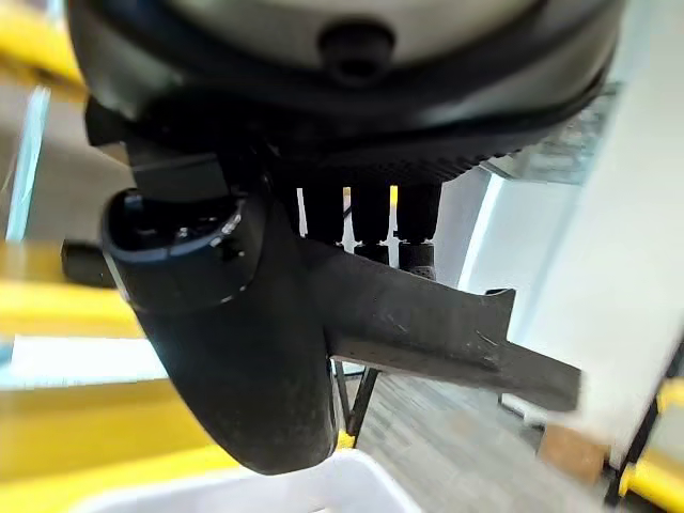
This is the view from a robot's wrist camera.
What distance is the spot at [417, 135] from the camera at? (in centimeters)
5.4 cm
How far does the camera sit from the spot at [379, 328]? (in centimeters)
7.4 cm
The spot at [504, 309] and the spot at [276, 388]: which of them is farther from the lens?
the spot at [504, 309]
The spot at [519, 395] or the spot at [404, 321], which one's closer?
the spot at [404, 321]
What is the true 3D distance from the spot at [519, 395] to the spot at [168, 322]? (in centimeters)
11.0 cm
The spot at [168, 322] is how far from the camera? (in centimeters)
5.8 cm
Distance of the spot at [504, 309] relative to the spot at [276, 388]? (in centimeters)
7.4 cm
